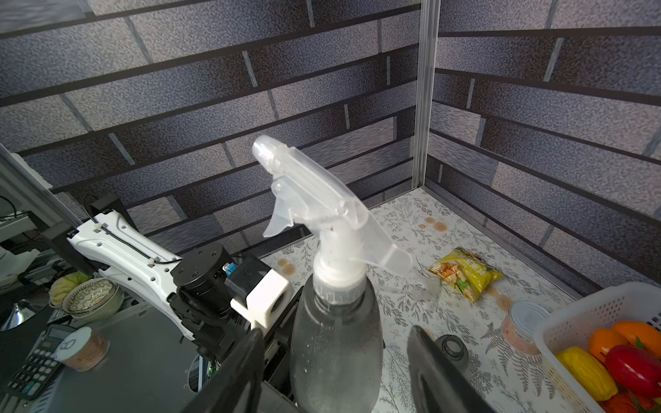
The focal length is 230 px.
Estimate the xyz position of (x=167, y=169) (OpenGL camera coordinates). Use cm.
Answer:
(-41.6, 9.1, -57.7)

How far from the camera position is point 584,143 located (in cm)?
45.1

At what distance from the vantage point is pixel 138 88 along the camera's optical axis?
0.483m

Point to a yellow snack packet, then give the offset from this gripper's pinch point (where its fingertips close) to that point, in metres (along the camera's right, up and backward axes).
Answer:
[465, 274], offset (0.320, -0.099, -0.469)

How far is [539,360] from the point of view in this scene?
1.467 feet

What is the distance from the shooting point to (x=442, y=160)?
804 mm

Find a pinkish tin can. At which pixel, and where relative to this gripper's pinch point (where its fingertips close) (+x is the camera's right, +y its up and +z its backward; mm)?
(524,327), offset (364, -162, -346)

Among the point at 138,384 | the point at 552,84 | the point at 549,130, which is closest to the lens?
the point at 552,84

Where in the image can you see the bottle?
(336,340)

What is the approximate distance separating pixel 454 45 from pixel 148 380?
1086 mm

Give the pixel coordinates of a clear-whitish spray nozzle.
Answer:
(311, 200)

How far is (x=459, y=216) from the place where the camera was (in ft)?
2.508

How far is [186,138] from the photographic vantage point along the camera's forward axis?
1.842 feet

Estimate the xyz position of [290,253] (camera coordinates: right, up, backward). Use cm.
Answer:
(-14.3, -13.7, -76.1)

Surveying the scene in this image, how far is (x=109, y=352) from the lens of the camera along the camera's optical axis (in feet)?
1.978

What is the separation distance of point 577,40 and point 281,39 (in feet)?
1.895

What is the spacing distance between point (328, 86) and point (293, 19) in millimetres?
161

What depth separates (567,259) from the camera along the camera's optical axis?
21.56 inches

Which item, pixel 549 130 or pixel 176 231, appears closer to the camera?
pixel 549 130

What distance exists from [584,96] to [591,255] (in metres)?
0.313

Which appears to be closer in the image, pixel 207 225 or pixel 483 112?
pixel 483 112
